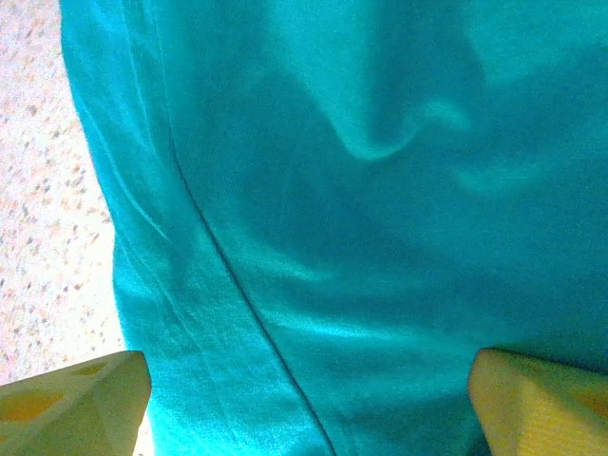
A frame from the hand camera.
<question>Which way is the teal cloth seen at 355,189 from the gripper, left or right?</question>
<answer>Right</answer>
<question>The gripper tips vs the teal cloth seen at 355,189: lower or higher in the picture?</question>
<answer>Lower</answer>
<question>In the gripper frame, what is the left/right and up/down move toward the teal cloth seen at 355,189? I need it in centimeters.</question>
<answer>Right by 1.2 cm; up by 3.9 cm</answer>
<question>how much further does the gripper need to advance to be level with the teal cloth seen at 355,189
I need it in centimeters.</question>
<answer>Roughly 2.5 cm</answer>
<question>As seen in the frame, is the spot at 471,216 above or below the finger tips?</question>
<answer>Above</answer>
